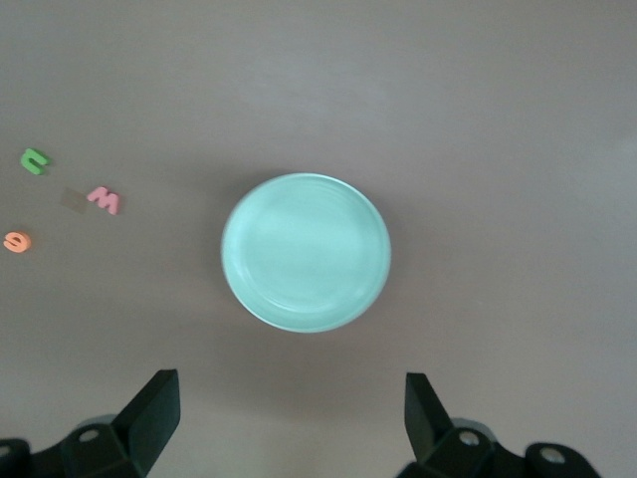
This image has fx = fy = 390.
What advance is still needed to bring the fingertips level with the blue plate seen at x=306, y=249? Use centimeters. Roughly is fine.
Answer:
32 centimeters or so.
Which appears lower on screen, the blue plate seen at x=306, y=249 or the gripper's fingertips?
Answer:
The gripper's fingertips are lower in the camera image.
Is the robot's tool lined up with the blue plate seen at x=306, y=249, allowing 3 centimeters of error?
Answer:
yes
